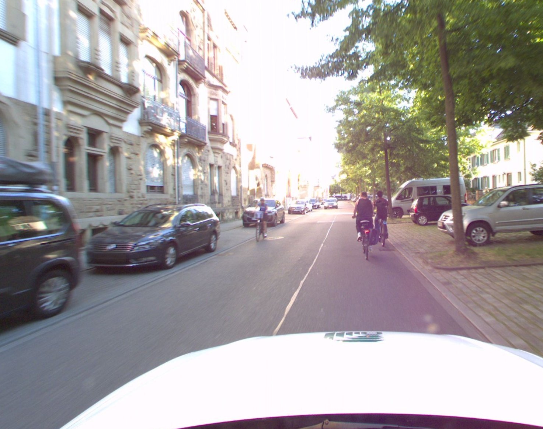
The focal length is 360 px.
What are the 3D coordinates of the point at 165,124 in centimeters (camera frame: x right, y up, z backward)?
(-432, 389, -1660)

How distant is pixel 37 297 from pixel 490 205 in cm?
994

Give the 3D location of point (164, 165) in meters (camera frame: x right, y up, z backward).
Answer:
(-4.58, 2.23, -17.51)

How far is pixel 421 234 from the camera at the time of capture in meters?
12.6

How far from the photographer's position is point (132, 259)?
8690 millimetres

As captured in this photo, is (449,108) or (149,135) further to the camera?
(149,135)

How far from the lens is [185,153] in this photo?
63.5ft

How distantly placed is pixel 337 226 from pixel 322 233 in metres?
3.40

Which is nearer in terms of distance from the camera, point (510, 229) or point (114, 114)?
point (510, 229)

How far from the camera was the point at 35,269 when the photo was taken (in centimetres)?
558

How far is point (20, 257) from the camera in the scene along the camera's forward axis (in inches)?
213

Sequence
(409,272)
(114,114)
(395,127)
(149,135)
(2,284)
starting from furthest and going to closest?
(395,127) → (149,135) → (114,114) → (409,272) → (2,284)

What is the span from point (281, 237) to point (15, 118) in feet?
28.9

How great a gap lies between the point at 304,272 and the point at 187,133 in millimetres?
15134

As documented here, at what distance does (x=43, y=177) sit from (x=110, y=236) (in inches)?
116

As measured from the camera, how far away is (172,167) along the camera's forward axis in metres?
18.0

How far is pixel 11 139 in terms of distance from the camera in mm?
10283

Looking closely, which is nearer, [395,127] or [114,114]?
[114,114]

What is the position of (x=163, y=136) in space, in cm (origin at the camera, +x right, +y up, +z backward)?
(-453, 343, -1705)

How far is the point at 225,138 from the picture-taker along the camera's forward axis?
2311 centimetres

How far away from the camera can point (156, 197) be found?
16.6 m

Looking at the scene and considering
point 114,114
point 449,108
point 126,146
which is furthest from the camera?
point 126,146

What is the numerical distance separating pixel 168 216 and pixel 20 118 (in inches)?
166
